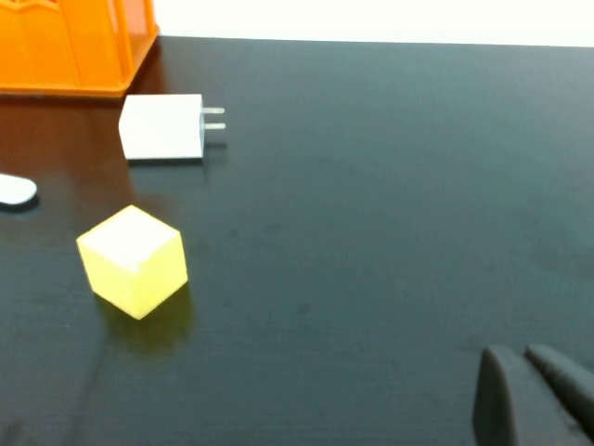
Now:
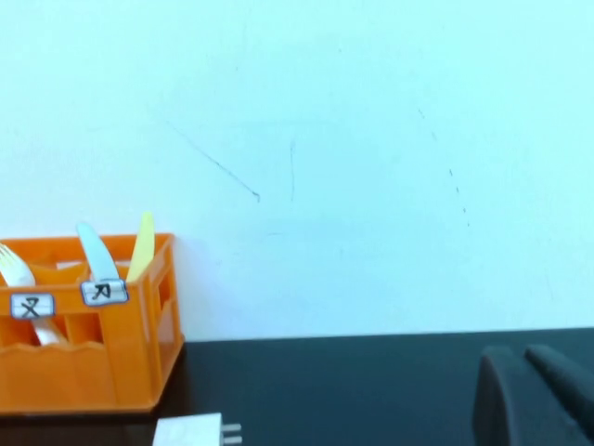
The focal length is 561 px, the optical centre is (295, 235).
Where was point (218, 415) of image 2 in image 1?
[198, 96]
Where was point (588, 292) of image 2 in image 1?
out of view
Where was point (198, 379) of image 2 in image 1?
[175, 72]
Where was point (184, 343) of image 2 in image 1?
[158, 36]
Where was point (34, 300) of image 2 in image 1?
out of view
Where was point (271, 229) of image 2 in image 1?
out of view
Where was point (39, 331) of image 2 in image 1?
out of view
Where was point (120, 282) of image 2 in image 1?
out of view
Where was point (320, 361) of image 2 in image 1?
[318, 65]
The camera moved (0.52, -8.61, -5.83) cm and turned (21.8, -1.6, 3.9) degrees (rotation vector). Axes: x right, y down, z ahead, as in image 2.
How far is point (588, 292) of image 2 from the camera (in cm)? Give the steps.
Match in image 1: out of view, so can't triangulate
Depth: about 62.0 cm
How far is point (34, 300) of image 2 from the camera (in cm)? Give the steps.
Match in image 1: out of view, so can't triangulate
Depth: about 47.7 cm
